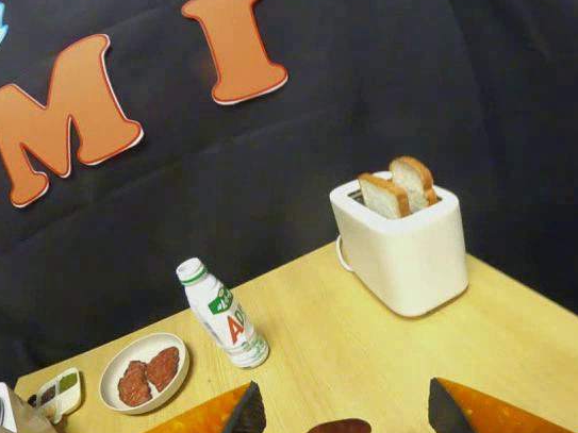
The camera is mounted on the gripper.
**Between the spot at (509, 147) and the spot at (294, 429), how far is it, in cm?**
81 centimetres

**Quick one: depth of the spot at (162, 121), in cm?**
63 centimetres

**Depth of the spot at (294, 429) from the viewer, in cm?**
33 centimetres

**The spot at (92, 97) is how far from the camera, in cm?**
58 centimetres

